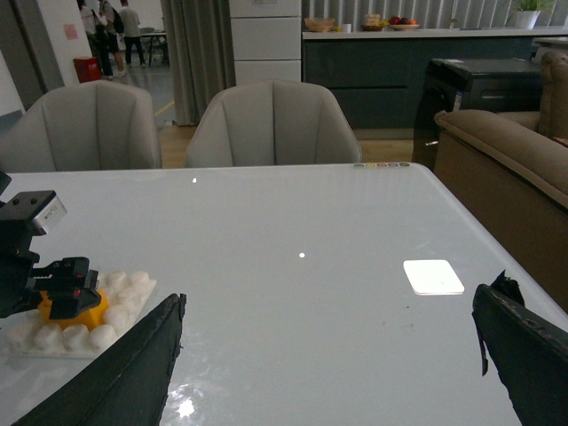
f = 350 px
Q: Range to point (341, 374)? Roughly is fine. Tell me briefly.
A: Depth: 0.37 m.
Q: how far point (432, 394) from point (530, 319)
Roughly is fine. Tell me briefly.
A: Estimated: 0.32 m.
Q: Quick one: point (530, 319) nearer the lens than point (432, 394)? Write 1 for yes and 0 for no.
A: 1
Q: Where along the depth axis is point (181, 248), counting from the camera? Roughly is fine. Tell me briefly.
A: Approximately 0.58 m.
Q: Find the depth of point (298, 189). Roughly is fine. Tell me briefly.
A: About 0.77 m.
